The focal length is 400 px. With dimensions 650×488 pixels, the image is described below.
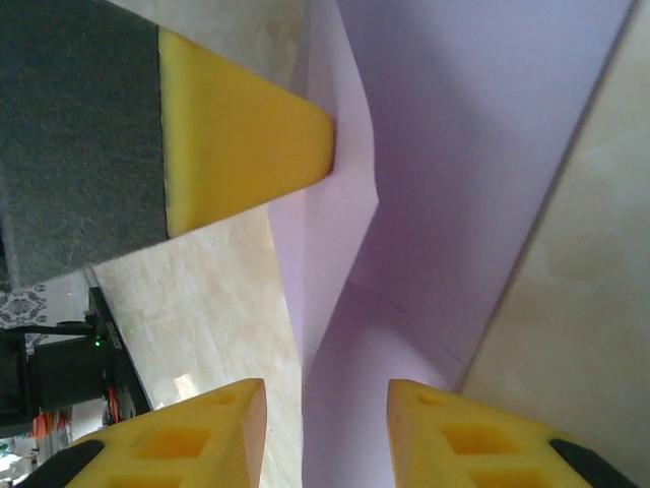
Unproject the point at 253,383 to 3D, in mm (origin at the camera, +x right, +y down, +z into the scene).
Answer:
(-15, 29, 86)

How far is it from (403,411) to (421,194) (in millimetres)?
52

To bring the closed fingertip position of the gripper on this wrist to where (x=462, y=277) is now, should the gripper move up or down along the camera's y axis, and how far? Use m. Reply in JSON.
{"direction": "up", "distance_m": 0.029}

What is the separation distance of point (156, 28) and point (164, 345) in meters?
0.25

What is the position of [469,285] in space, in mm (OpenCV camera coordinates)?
(34, 9, 93)

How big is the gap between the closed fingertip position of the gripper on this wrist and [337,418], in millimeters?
47

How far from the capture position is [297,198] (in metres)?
0.14

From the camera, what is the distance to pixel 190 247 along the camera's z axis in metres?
0.23

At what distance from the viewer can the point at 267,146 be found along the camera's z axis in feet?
0.27

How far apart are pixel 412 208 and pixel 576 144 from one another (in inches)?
1.57

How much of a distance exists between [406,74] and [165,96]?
63 mm

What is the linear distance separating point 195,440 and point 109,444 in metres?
0.01

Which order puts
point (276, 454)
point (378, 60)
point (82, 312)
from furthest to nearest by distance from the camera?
point (82, 312), point (276, 454), point (378, 60)

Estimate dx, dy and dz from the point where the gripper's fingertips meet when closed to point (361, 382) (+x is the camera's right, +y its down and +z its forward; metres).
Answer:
(0.011, 0.007, 0.031)

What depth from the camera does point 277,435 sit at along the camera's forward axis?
16.7cm

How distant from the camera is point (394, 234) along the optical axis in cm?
11.0

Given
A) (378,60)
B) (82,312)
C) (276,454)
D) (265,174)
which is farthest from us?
(82,312)

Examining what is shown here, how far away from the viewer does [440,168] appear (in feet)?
0.32

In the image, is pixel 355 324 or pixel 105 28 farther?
pixel 355 324

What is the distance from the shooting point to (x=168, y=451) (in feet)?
0.23

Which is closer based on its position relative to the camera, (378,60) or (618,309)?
(618,309)

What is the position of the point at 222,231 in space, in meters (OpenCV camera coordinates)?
(-0.049, -0.008, 0.193)

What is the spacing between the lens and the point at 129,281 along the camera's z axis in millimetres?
341

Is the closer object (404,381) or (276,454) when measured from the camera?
(404,381)

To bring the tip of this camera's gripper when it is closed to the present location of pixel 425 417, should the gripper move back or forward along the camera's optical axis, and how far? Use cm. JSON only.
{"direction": "back", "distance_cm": 2.2}

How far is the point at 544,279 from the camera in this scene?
0.08 meters

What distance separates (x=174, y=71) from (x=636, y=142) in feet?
0.26
